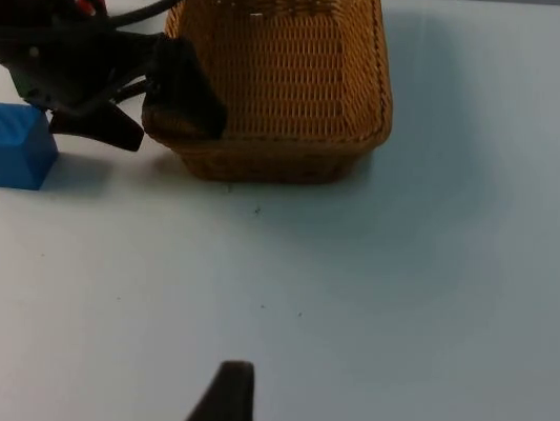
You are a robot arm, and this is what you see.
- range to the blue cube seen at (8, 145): 50.3 cm
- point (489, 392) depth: 41.4 cm
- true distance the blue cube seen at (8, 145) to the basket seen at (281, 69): 26.9 cm
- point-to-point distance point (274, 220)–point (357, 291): 9.3 cm
